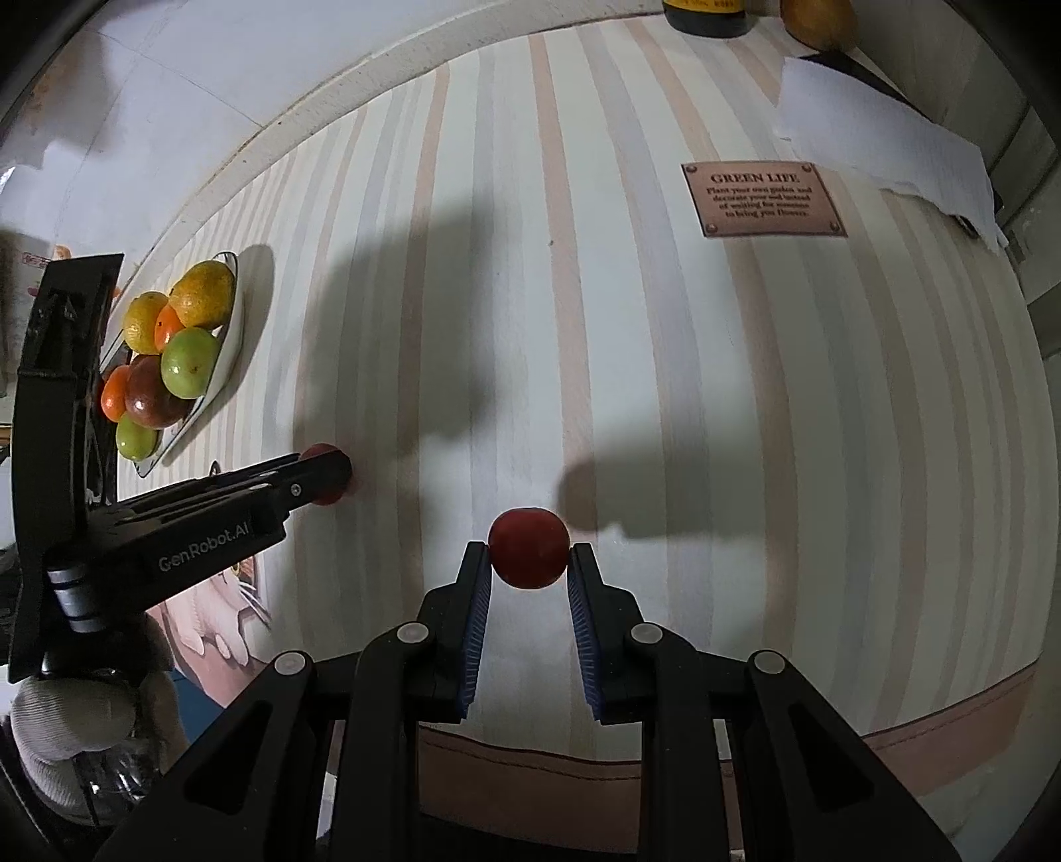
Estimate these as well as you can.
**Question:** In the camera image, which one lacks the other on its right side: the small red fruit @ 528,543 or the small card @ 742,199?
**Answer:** the small card

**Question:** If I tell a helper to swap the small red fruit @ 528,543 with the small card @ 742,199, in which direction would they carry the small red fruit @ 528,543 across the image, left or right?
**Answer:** right

